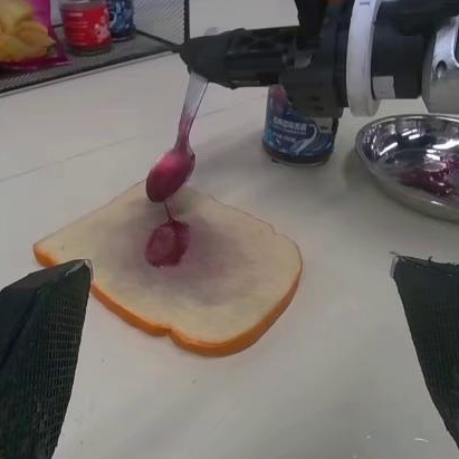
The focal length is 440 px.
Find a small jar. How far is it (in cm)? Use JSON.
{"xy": [297, 134], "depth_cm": 33.0}
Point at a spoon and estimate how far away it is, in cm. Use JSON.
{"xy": [182, 143], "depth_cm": 27.5}
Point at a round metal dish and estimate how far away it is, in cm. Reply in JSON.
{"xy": [376, 156], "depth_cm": 34.2}
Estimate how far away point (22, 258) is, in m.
0.261
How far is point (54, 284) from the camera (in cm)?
8.2
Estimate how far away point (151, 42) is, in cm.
58.2
